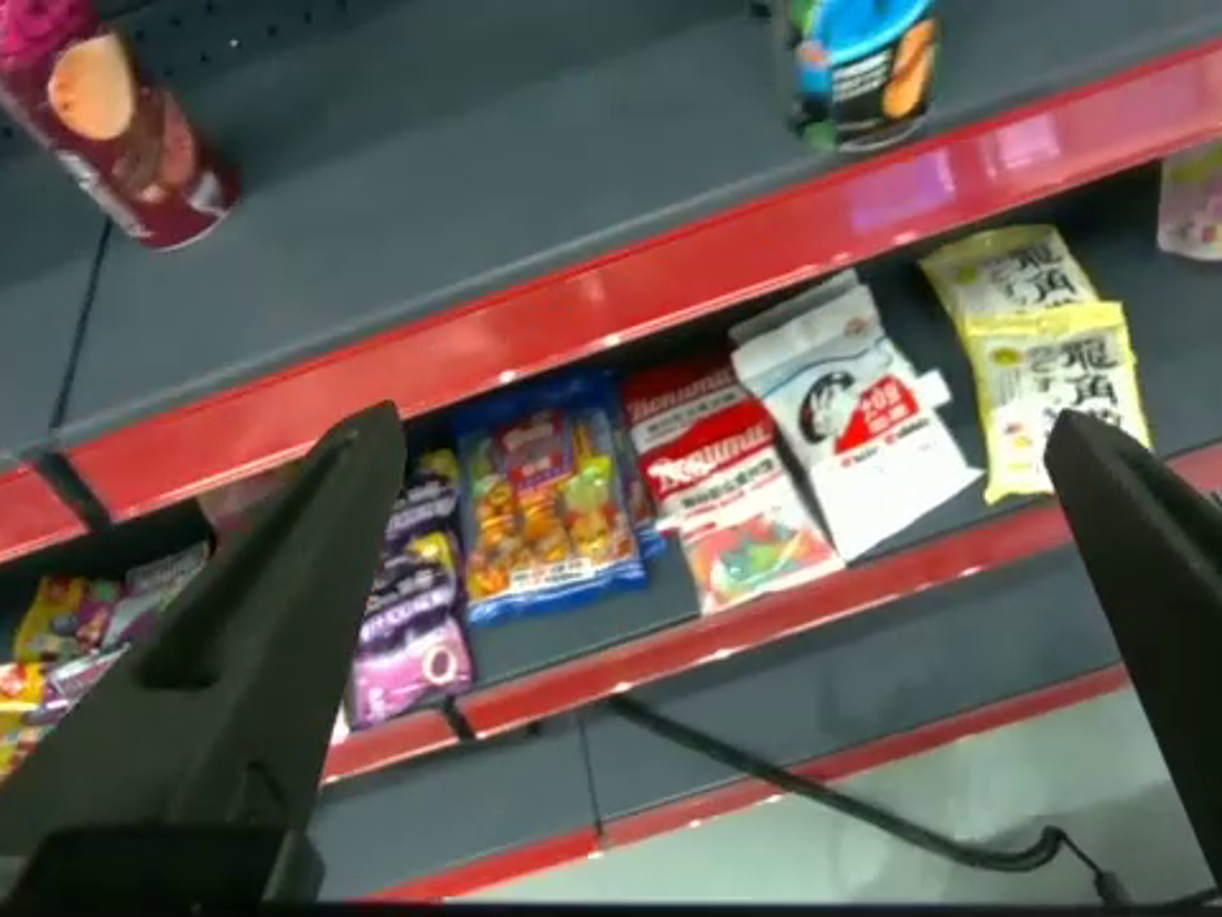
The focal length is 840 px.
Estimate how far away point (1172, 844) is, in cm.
98.1
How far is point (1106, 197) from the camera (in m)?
0.828
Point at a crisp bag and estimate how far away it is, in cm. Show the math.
Position in the image: (826, 368)
Endpoints: (792, 323), (914, 520)
Size in pixels = √((914 − 792)² + (520 − 323)²) = 232 px
Actual size ≈ 20.7 cm
Distance = focal length × actual size ÷ size in pixels = 840 × 20.7 ÷ 232 = 74.9 cm
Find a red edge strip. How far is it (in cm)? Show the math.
Position in the image: (1108, 126)
Endpoints: (764, 196), (794, 280)
Size in pixels = √((794 − 764)² + (280 − 196)²) = 89 px
Actual size ≈ 3.9 cm
Distance = focal length × actual size ÷ size in pixels = 840 × 3.9 ÷ 89 = 36.8 cm
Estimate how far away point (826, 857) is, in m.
1.038
